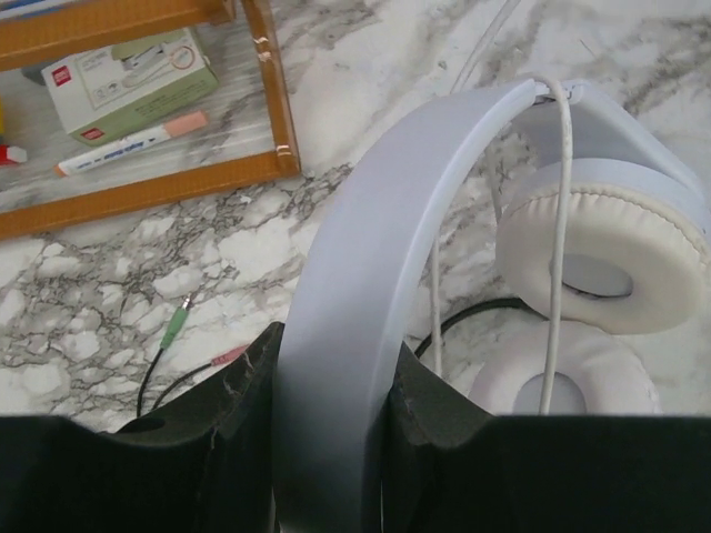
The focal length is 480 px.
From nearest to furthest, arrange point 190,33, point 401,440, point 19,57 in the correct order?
point 401,440 → point 19,57 → point 190,33

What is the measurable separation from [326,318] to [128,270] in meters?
0.331

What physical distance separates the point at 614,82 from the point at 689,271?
252mm

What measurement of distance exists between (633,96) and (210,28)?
0.335 m

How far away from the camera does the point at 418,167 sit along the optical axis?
10.6cm

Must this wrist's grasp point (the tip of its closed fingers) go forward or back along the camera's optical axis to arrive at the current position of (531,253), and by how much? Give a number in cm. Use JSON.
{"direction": "forward", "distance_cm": 3.8}

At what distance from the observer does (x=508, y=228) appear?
0.598ft

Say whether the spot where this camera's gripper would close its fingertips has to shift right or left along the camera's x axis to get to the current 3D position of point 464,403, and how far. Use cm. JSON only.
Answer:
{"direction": "right", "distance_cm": 2.6}

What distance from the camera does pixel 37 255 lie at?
0.388 metres

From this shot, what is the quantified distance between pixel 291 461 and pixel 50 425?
0.072 m

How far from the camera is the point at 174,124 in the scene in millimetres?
356

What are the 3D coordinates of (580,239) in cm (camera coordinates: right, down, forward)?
(8.4, -1.0, 17.8)

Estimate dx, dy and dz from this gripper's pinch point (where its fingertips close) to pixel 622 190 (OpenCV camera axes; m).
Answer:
(0.101, -0.047, 0.019)

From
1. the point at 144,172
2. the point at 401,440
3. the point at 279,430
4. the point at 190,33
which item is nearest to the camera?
the point at 401,440

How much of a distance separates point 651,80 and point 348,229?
366 millimetres

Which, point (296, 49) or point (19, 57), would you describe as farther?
point (296, 49)

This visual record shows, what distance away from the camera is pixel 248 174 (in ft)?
1.161

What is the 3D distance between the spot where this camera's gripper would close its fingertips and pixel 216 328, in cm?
24.7

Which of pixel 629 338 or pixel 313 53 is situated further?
pixel 313 53

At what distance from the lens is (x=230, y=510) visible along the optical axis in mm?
67

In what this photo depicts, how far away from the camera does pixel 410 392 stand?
8.8 cm

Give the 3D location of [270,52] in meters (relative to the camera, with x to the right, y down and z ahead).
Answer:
(-0.060, -0.151, 0.339)

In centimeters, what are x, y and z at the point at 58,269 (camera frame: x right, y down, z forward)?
(-24.0, 0.2, 38.6)

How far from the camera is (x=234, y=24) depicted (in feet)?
1.269

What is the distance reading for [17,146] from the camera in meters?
0.389

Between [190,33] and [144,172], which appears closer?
[190,33]

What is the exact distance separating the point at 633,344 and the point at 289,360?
0.331m
